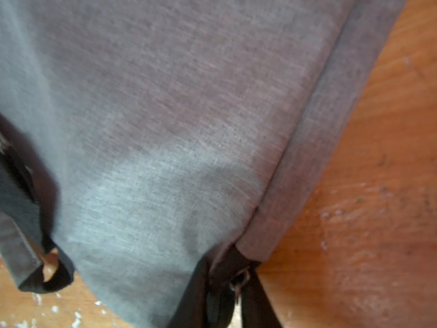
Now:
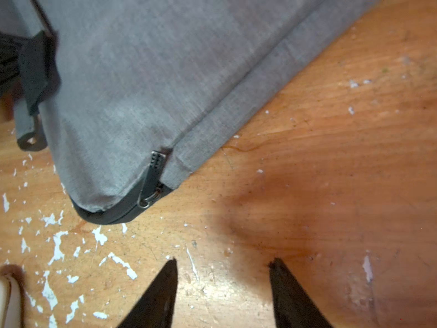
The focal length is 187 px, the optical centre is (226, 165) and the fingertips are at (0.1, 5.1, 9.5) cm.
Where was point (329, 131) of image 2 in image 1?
[302, 267]
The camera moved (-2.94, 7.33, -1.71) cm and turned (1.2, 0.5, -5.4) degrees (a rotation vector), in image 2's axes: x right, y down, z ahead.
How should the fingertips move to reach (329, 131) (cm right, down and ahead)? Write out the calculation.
Same point in image 1: (302, 267)
Lens distortion: small
With the camera's turn undone = (302, 267) rotated by (-1.2, -0.5, 5.4) degrees = (291, 279)
Shift in y = 279 − 131 = 148 px
Pixels from centre = 279 − 165 = 114 px
Depth = (focal length × move down − pixels from centre × move ahead) ÷ shift = (187 × 7.33 − 114 × (-1.71)) ÷ 148 = (1370.71 − (-194.94)) ÷ 148 = 1565.65 ÷ 148 = 10.6 cm
Right of the camera = (x − centre x) × depth ÷ focal length = (329 − 226) × 10.6 ÷ 187 = 5.8 cm
Down from the camera = (y − centre y) × depth ÷ focal length = (131 − 165) × 10.6 ÷ 187 = -1.9 cm
Offset = (right, down, depth) − fingertips = (5.8, -1.9, 10.6) − (0.1, 5.1, 9.5) = (5.7, -7.0, 1.1) cm
Between the fingers? no
